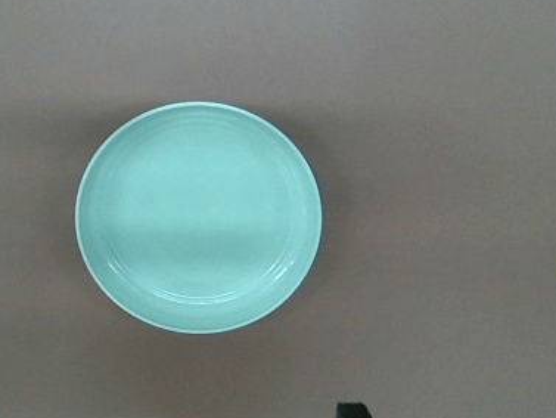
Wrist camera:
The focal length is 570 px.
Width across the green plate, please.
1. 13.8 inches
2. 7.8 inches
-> 2
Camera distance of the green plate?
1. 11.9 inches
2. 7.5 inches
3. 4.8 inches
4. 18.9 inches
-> 4
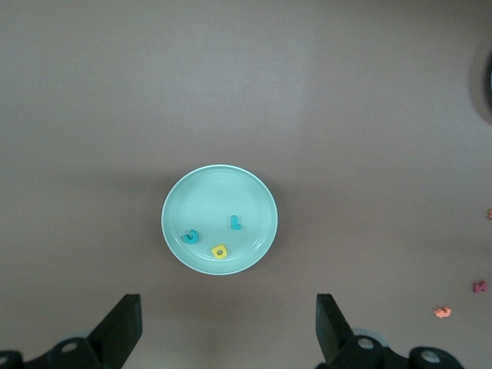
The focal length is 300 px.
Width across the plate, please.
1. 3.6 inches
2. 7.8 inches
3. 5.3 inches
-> 2
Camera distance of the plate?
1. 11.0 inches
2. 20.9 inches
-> 2
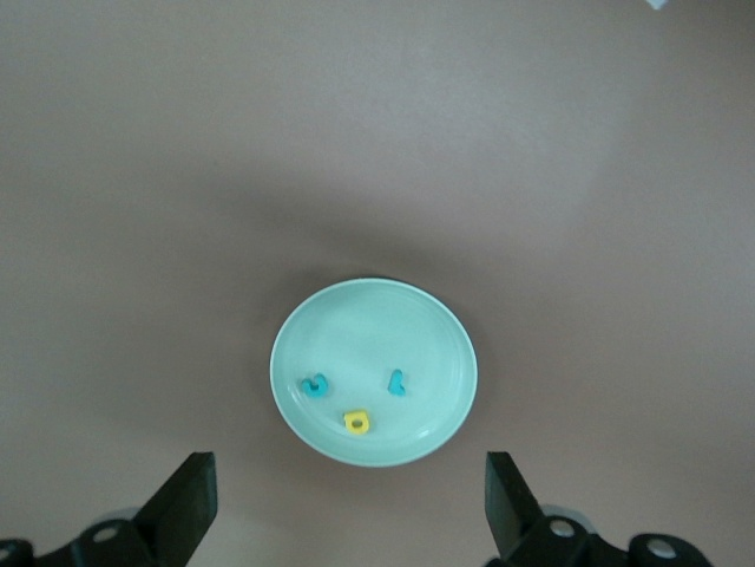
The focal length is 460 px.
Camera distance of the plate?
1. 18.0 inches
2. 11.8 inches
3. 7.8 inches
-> 1
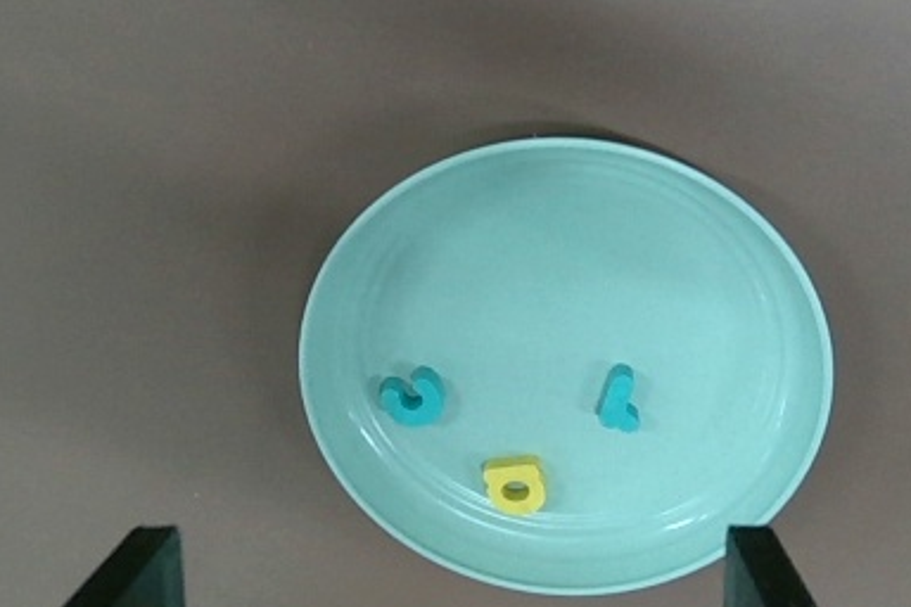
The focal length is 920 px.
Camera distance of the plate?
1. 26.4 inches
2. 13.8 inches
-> 2
